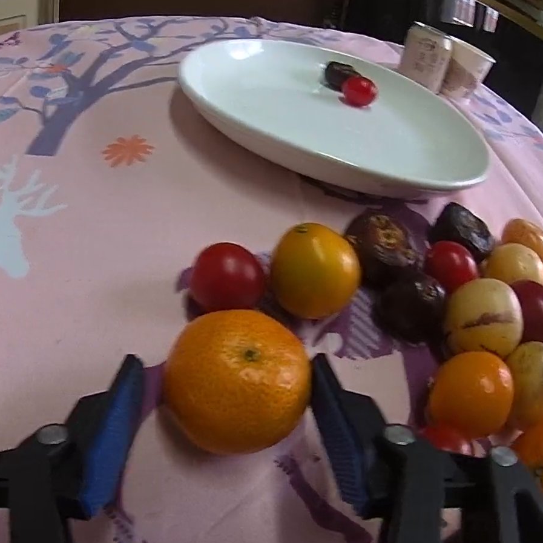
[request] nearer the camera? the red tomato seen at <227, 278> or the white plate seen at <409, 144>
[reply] red tomato
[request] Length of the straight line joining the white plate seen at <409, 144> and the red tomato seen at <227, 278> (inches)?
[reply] 8.9
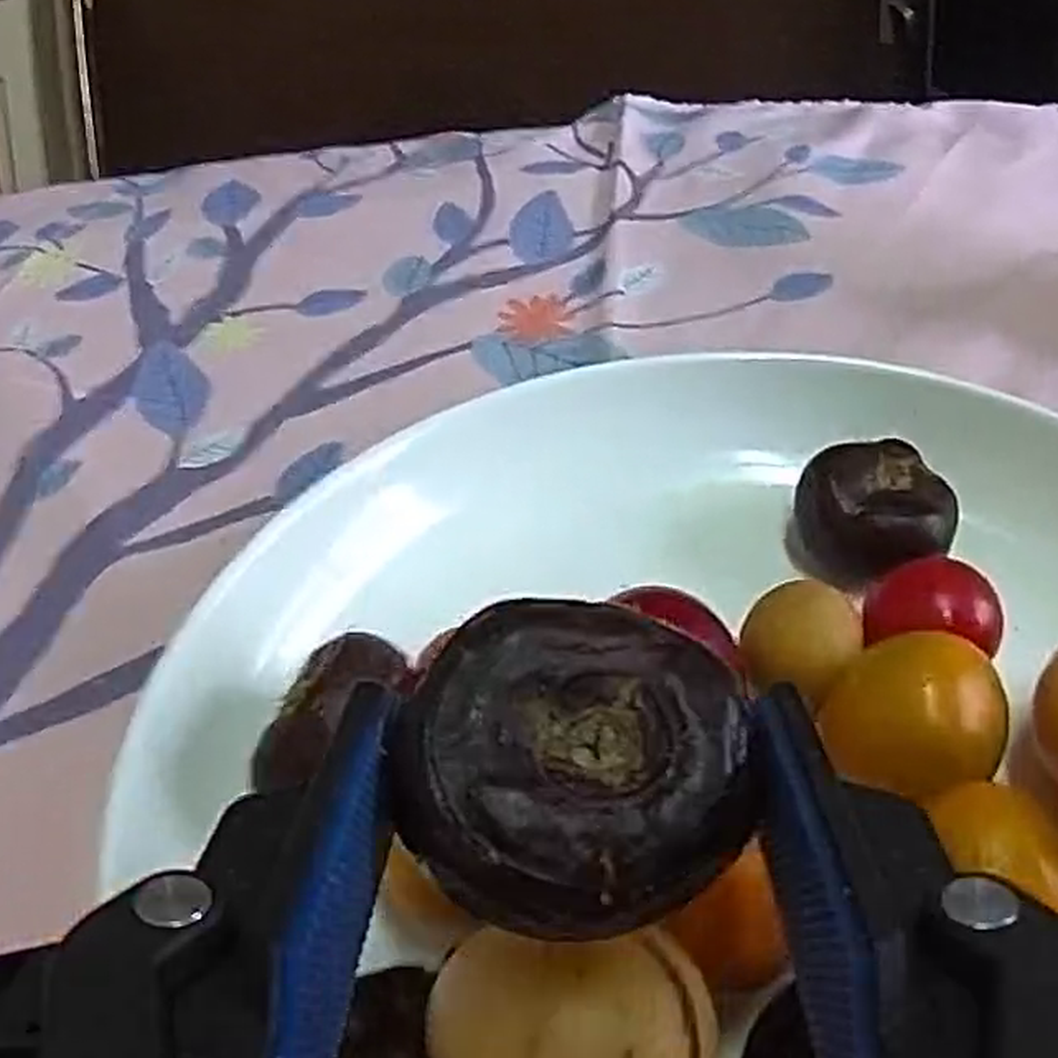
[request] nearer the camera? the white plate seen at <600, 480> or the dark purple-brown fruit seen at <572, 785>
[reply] dark purple-brown fruit
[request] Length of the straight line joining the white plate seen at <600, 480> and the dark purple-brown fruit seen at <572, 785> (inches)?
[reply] 6.1
